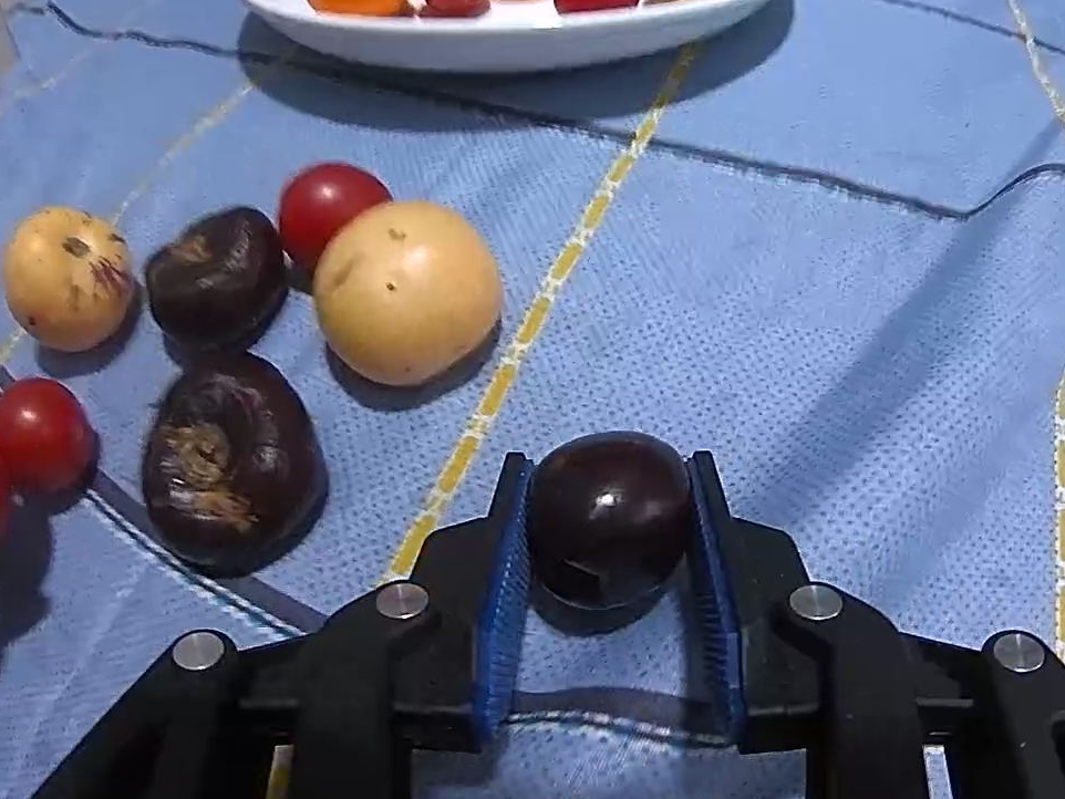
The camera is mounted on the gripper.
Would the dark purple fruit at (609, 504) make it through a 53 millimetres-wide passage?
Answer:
yes
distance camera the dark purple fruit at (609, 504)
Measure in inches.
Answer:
4.0 inches
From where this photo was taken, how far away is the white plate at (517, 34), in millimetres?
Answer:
190 millimetres
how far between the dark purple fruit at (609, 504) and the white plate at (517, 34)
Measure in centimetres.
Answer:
14.4 centimetres
